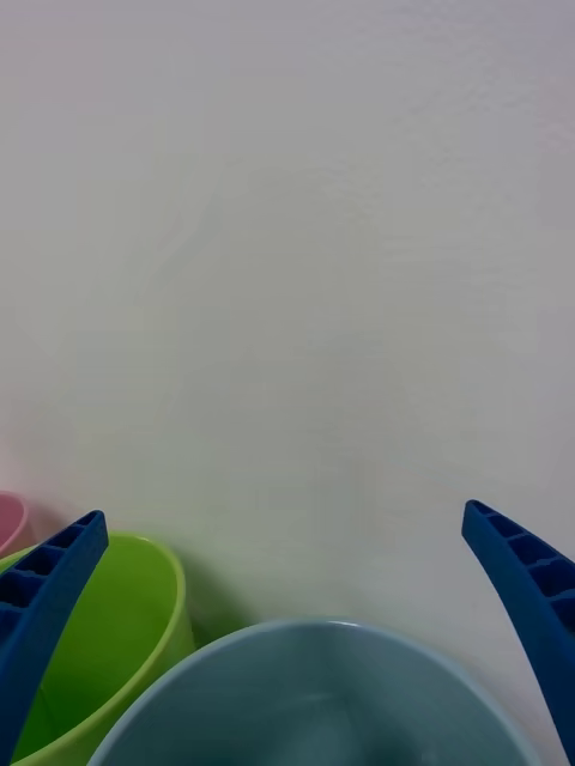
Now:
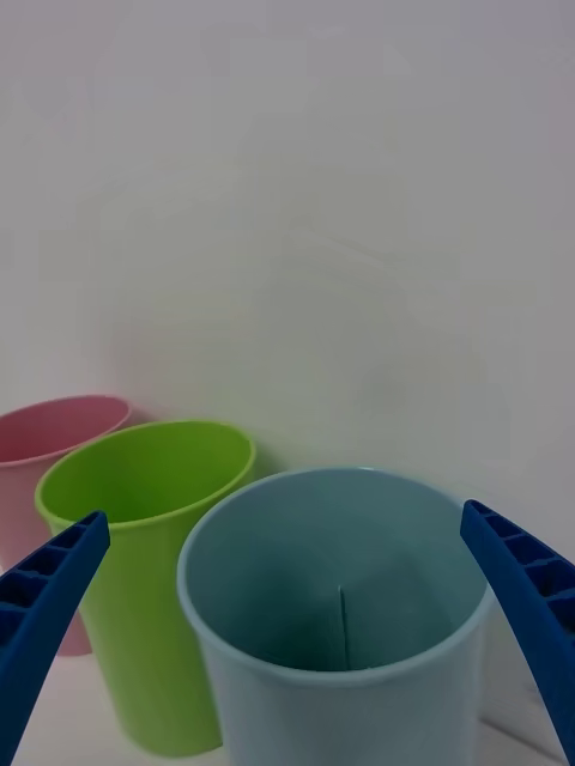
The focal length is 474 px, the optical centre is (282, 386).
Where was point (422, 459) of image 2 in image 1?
[414, 593]
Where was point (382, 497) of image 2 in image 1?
[366, 666]
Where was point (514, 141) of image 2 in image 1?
[528, 159]
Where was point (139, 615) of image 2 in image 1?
out of view
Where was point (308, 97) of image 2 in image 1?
[218, 105]
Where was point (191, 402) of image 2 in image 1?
[107, 503]
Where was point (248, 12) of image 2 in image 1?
out of view
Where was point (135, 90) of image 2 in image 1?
out of view
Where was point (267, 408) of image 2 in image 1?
[202, 517]
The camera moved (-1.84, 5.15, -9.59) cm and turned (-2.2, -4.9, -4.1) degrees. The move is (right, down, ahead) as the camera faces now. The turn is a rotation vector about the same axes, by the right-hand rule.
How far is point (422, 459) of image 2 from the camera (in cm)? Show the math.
In image 1: (414, 593)
Lens distortion: small
With the camera's turn undone = (414, 593) rotated by (2.2, 4.9, 4.1) degrees = (441, 587)
Shift in y = 587 − 459 = 128 px
Pixels from centre = 587 − 386 = 201 px
Depth = (focal length × move down − pixels from centre × move ahead) / shift = (474 × 5.15 − 201 × (-9.59)) / 128 = (2441.1 − (-1927.59)) / 128 = 4368.69 / 128 = 34.1 cm
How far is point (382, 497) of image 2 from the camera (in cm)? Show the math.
In image 1: (366, 666)
Lens distortion: small
With the camera's turn undone = (366, 666) rotated by (2.2, 4.9, 4.1) degrees = (387, 653)
Shift in y = 653 − 497 = 156 px
Pixels from centre = 653 − 386 = 267 px
Depth = (focal length × move down − pixels from centre × move ahead) / shift = (474 × 5.15 − 267 × (-9.59)) / 156 = (2441.1 − (-2560.53)) / 156 = 5001.63 / 156 = 32.1 cm
